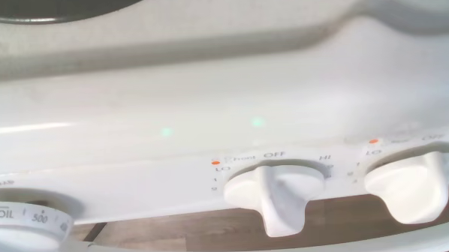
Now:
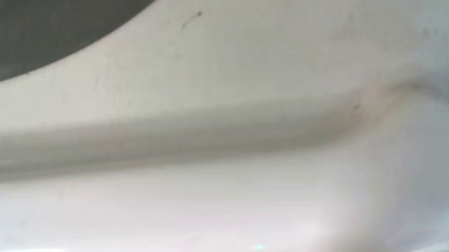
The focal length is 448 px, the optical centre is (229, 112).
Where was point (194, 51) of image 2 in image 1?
out of view
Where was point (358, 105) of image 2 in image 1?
[325, 28]
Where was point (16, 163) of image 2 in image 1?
[113, 64]
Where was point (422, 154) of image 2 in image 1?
[362, 52]
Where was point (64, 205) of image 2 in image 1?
[145, 83]
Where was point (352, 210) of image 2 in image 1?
[319, 88]
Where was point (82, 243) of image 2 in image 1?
[156, 106]
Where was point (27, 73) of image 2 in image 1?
[119, 10]
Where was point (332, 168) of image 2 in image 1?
[307, 61]
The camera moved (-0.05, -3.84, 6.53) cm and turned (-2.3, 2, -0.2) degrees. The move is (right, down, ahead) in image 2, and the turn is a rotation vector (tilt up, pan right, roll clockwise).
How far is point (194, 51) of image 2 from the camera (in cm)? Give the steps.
Same point in image 1: out of view, so can't triangulate
Estimated depth ≈ 11.3 cm
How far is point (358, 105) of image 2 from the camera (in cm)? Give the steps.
Same point in image 1: (325, 28)
Lens distortion: small
Without the rotation = (325, 28) rotated by (2.3, -2, 0.2) degrees = (310, 10)
Shift in y = 10 − 105 = -95 px
Pixels from centre = 10 − 112 = -102 px
Depth = (focal length × move down − pixels from centre × move ahead) / shift = (448 × (-3.84) − (-102) × 6.53) / (-95) = (-1720.32 − (-666.06)) / (-95) = -1054.26 / (-95) = 11.1 cm
